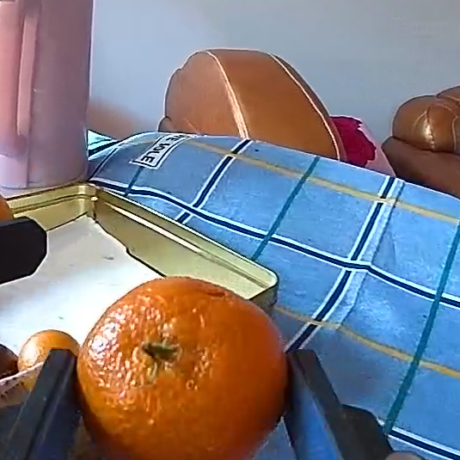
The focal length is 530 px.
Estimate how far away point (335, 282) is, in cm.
40.3
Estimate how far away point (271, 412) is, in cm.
10.2
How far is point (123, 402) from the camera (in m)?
0.097
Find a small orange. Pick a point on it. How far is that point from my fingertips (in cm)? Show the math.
Where the fingertips would meet: pixel (182, 371), depth ~ 12.9 cm
Small orange: pixel (183, 364), depth ~ 9.8 cm
Forward = object depth - fingertip depth = 9.8 - 12.9 = -3.1 cm
Right of the fingertips ~ 0.0 cm
Down from the fingertips ~ -1.0 cm
Straight-line distance = sqrt(forward**2 + right**2 + down**2) = sqrt((-3.1)**2 + 0.0**2 + (-1.0)**2) = 3.3 cm
